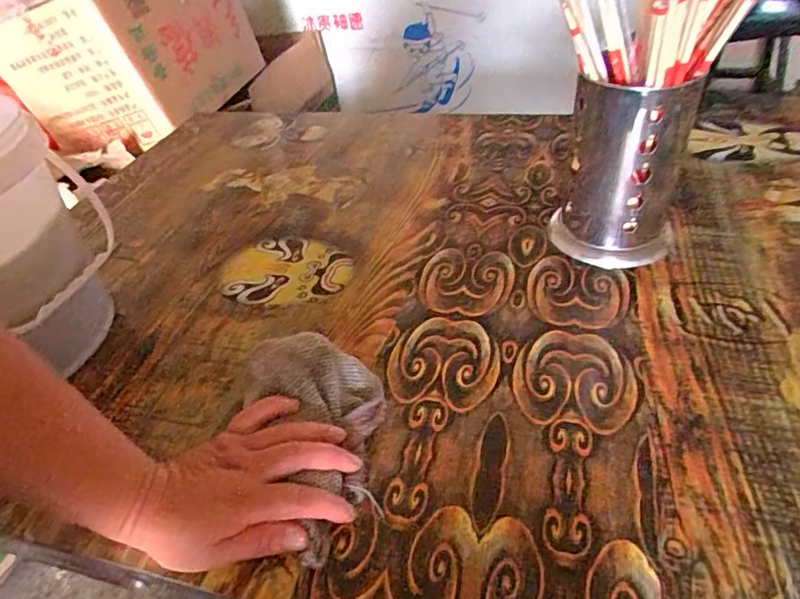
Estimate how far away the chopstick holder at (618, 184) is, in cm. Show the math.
Edge pixels: (641, 88), (603, 268)
Physical size ≈ 17.4 cm
Apparent size = √((641 − 603)² + (268 − 88)²) = 184 px
Focal length ≈ 530 px
Distance = focal length × physical size / apparent size = 530 × 17.4 / 184 = 50.1 cm
